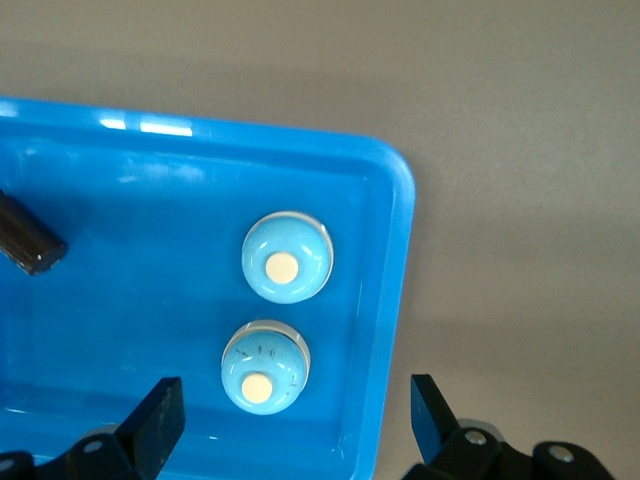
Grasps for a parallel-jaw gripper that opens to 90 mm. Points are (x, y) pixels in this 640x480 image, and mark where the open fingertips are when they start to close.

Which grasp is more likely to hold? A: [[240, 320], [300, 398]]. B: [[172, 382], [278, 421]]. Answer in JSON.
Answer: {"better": "A", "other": "slips"}

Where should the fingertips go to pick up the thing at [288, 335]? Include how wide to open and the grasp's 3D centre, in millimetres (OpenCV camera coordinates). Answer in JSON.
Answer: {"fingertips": [[211, 340], [319, 382]], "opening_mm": 83, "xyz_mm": [-41, 86, 278]}

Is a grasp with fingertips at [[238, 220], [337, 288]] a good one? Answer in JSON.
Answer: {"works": true}

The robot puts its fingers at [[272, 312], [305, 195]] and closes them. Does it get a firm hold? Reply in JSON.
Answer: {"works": true}

